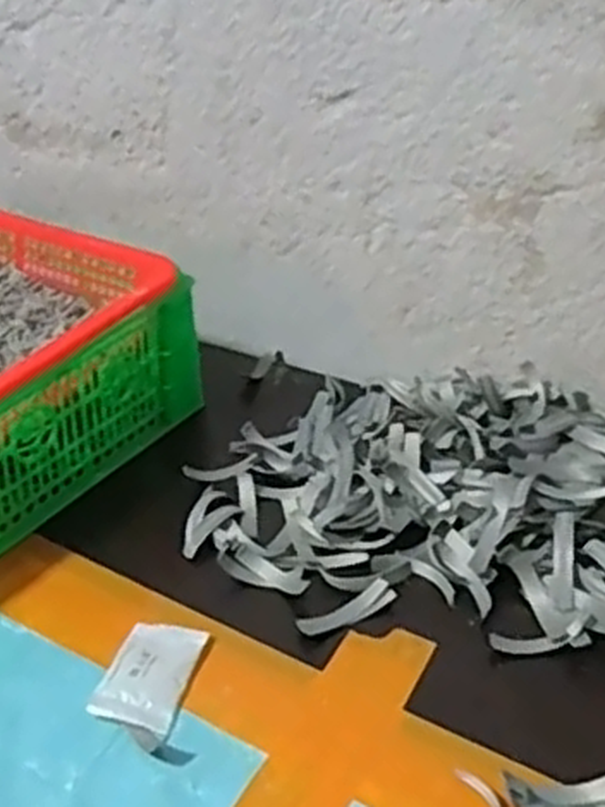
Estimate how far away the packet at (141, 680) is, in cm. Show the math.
Endpoints: (201, 630), (145, 752)
Real size ≈ 6.5 cm
Size in the image = sqrt((201 - 145)^2 + (752 - 630)^2) = 134 px
Focal length ≈ 960 px
Depth = focal length * real size / size in the image = 960 * 6.5 / 134 = 46.6 cm
